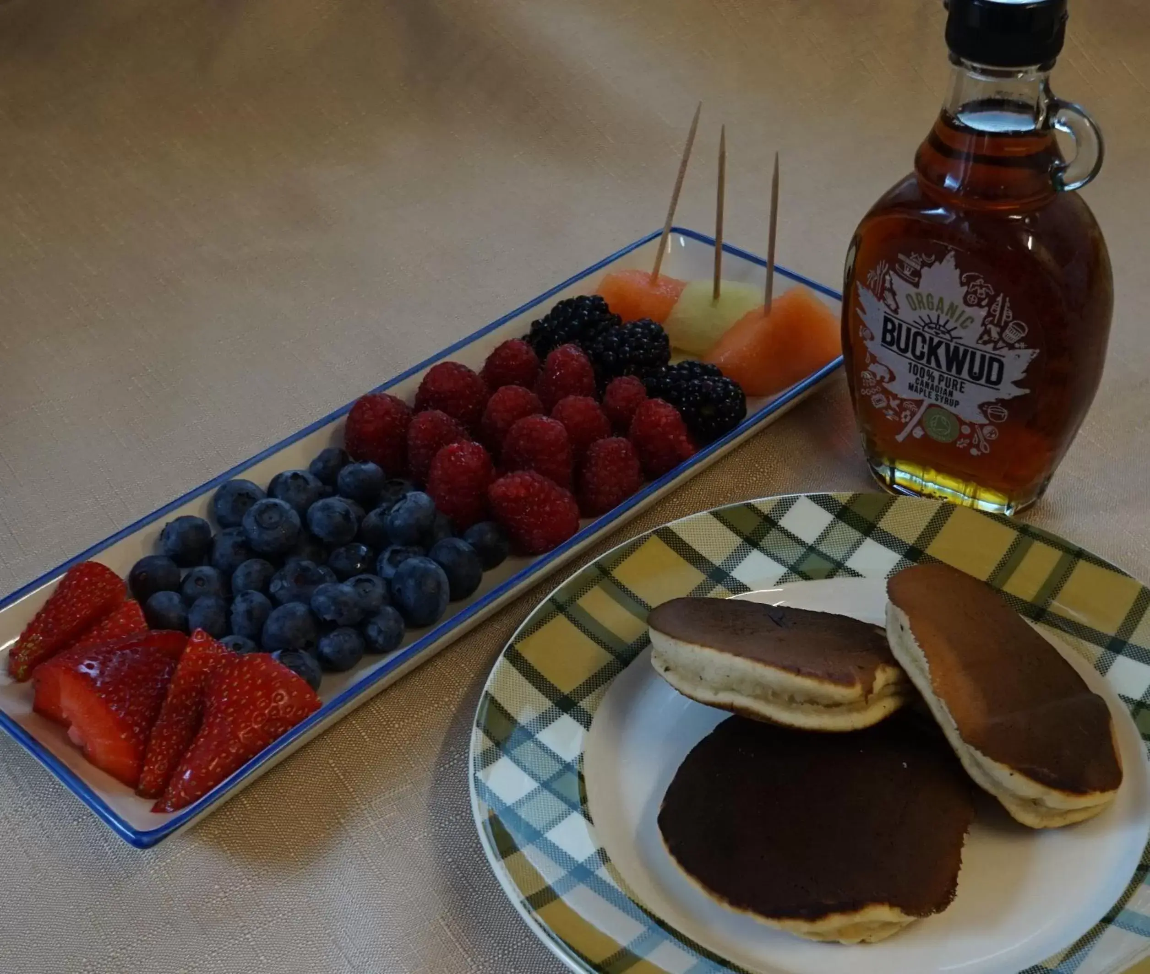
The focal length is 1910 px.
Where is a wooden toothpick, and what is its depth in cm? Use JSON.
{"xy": [676, 196], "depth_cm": 62.4}
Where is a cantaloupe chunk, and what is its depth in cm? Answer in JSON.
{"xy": [779, 343], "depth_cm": 60.0}
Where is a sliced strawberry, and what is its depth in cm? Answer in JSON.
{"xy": [179, 713], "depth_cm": 47.6}
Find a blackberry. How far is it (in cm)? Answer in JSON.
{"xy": [700, 398], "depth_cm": 57.1}
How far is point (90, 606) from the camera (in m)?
0.509
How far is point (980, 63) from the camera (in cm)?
46.6
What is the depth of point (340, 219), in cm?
74.1
